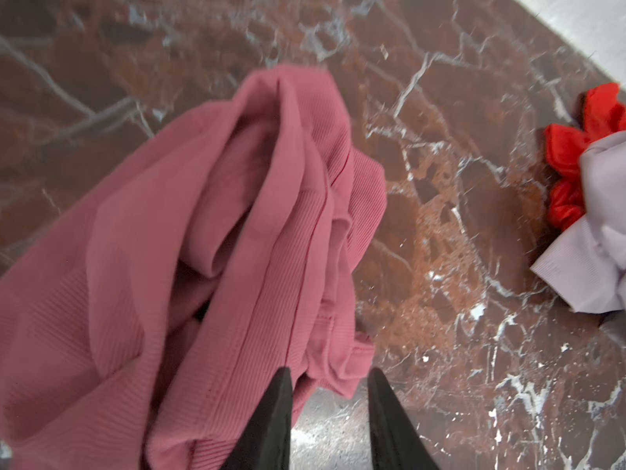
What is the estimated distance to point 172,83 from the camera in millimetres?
187

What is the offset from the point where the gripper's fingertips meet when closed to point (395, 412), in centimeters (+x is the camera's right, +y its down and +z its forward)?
(1.6, -0.5, -2.4)

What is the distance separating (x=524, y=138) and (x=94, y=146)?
418mm

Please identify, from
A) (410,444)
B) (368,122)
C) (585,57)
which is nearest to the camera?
(410,444)

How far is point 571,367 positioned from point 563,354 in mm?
21

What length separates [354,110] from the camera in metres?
0.230

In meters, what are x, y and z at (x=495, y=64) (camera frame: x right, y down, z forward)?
(0.217, -0.188, 0.293)

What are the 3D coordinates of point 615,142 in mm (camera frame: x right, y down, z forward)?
(340, -97, 267)

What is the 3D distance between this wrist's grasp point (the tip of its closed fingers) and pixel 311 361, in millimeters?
73

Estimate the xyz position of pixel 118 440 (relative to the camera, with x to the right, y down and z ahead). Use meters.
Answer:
(-0.085, 0.084, 0.123)

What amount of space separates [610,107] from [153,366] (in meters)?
0.600

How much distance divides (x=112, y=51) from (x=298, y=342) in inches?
8.05

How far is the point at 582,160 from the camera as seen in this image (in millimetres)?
272

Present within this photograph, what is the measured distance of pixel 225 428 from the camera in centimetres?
12.9

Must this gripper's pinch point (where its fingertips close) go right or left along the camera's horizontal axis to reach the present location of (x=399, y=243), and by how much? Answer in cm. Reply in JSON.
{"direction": "right", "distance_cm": 7.3}

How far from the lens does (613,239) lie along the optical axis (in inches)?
9.53

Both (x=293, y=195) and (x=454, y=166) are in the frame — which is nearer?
(x=293, y=195)

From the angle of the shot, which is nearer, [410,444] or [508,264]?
[410,444]

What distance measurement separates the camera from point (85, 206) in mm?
158

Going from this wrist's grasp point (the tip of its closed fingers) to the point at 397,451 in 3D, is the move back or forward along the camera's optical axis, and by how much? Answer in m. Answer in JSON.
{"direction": "back", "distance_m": 0.035}

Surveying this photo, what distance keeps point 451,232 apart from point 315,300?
0.182m

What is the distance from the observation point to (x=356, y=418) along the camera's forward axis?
21.2cm

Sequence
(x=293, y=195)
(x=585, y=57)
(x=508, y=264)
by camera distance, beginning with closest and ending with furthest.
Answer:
(x=293, y=195), (x=508, y=264), (x=585, y=57)

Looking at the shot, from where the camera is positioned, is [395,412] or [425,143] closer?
[395,412]

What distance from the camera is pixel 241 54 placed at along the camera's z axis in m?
0.202

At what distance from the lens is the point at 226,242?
149 mm

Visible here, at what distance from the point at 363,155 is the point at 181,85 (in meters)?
0.139
